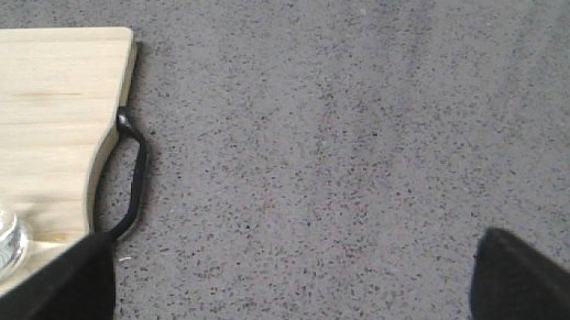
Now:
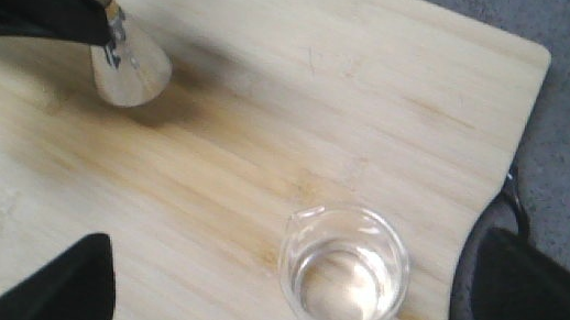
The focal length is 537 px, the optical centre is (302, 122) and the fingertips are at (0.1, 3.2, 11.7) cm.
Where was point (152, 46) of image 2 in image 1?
out of view
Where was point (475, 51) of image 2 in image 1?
[70, 45]
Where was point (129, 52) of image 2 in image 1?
out of view
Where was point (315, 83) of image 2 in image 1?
out of view
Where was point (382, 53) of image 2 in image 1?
out of view
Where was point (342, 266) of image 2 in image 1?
out of view
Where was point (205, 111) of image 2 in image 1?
out of view
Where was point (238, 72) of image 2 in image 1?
out of view
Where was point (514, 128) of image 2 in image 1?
[114, 82]
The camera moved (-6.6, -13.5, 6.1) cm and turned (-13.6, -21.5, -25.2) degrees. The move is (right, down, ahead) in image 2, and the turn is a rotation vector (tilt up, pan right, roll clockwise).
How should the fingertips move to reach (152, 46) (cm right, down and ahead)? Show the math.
In image 1: out of view, so can't triangulate
Depth ≈ 27.0 cm
Right of the camera = (x - centre x) * depth / focal length = (152 - 302) * 27.0 / 537 = -7.5 cm
Down from the camera = (y - centre y) * depth / focal length = (46 - 122) * 27.0 / 537 = -3.8 cm
From the fingertips = (right, down, depth) - fingertips = (-7.5, -3.8, 27.0) - (0.1, 3.2, 11.7) = (-7.6, -7.0, 15.3) cm
Would closing now pinch that exact spot? no
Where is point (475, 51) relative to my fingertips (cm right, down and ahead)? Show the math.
In image 1: (70, 45)
Lens distortion: small
Corrected for the turn = (70, 45) rotated by (13.6, 21.5, 25.2) degrees = (352, -130)
Disparity in y = -130 - 51 = -181 px
Pixels from centre = -130 - 122 = -252 px
Depth = (focal length * move down - pixels from centre * move ahead) / disparity = (537 * (-13.5) - (-252) * 6.1) / (-181) = (-7249.5 - (-1537.2)) / (-181) = -5712.3 / (-181) = 31.6 cm
Right of the camera = (x - centre x) * depth / focal length = (475 - 302) * 31.6 / 537 = 10.2 cm
Down from the camera = (y - centre y) * depth / focal length = (51 - 122) * 31.6 / 537 = -4.2 cm
From the fingertips = (right, down, depth) - fingertips = (10.2, -4.2, 31.6) - (0.1, 3.2, 11.7) = (10.1, -7.4, 19.9) cm
Would closing now pinch that exact spot? no
